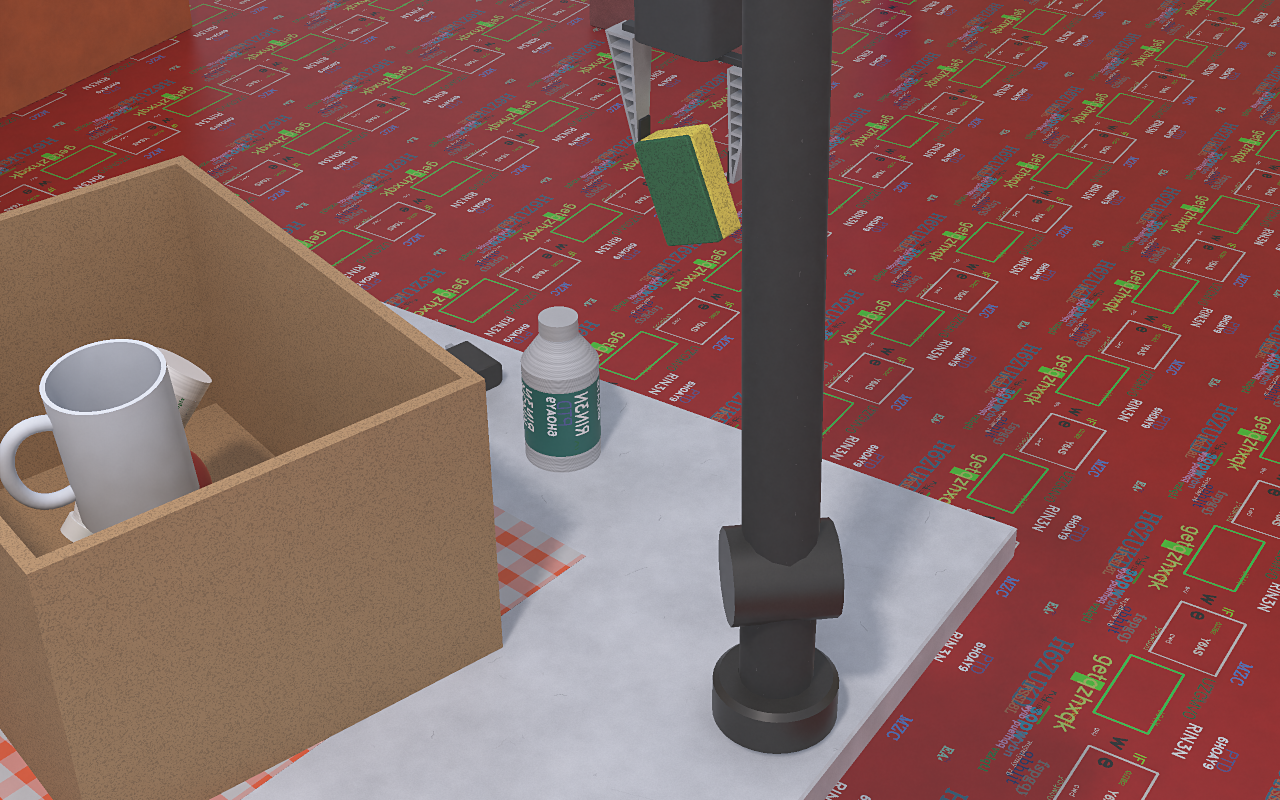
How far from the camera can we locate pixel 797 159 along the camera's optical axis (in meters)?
1.02

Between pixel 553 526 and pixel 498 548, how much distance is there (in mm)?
47

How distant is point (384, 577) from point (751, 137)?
37.6 cm

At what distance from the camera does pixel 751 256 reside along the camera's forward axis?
41.56 inches

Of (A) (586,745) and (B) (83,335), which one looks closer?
(A) (586,745)

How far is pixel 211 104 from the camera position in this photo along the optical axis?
11.380 ft

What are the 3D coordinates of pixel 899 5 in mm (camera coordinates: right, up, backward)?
(526, 799, -3825)

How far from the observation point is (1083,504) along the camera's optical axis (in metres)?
2.44

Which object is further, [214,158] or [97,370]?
[214,158]

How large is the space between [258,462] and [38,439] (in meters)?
0.17

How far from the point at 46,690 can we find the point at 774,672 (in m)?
0.44

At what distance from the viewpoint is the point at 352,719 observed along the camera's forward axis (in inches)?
48.36

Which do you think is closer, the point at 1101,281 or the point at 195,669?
the point at 195,669

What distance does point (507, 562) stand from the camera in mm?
1369

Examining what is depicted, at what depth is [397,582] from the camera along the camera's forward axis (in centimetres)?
119.9

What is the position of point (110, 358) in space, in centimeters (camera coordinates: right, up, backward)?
(-32.3, 2.5, -115.1)

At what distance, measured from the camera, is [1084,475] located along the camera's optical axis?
2.49 m
